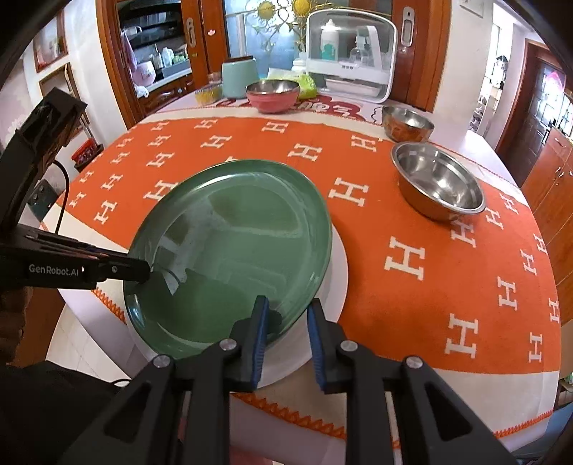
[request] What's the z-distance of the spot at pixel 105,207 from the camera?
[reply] 27.8 cm.
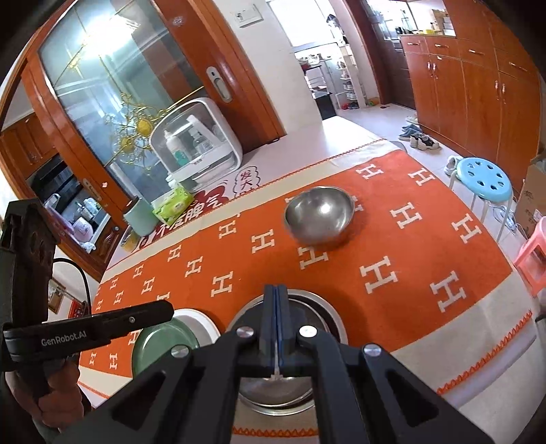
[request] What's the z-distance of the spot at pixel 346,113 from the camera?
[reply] 257.1 cm.
